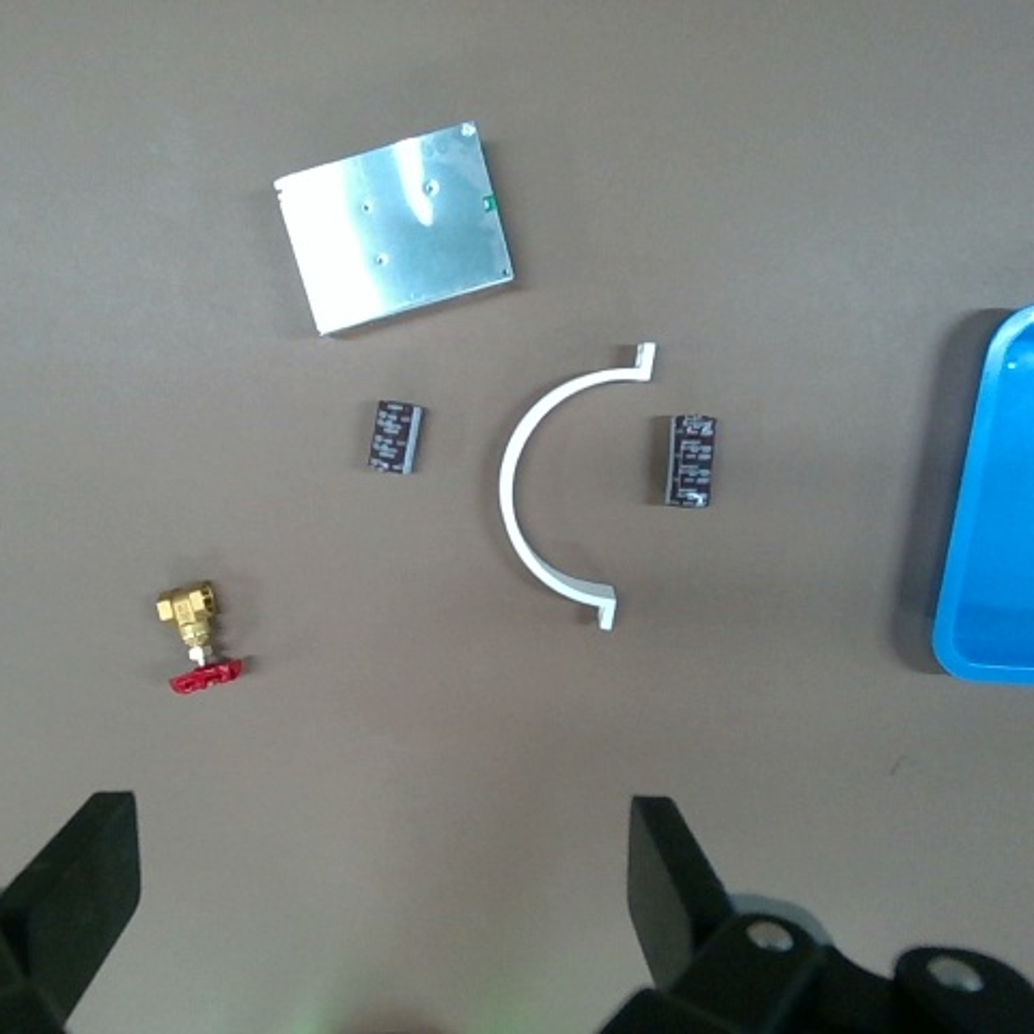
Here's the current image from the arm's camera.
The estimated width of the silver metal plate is 13 centimetres.
